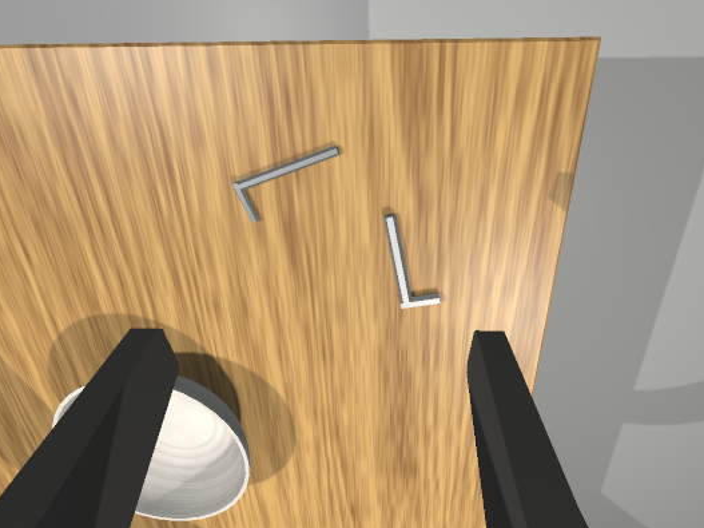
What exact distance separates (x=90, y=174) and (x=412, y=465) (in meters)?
0.341

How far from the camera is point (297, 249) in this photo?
1.062 ft

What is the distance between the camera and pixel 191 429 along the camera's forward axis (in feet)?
1.332

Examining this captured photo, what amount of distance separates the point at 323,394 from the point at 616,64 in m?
0.977

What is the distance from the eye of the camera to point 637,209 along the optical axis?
1.079 m

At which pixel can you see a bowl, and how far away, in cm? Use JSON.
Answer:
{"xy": [191, 456], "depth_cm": 41.8}

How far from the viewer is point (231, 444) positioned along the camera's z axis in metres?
0.398

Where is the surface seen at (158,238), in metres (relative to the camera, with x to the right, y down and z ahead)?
(-0.136, -0.017, 0.333)

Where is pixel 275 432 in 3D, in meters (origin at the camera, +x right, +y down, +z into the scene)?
(-0.067, 0.149, 0.402)

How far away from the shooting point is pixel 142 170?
312 millimetres

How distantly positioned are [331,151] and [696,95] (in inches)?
41.43

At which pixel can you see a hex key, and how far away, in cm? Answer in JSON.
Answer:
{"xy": [278, 173], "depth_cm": 29.6}

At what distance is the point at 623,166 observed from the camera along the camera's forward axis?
104.3 centimetres

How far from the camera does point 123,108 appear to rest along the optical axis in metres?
0.297

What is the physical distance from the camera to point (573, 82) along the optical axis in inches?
10.19
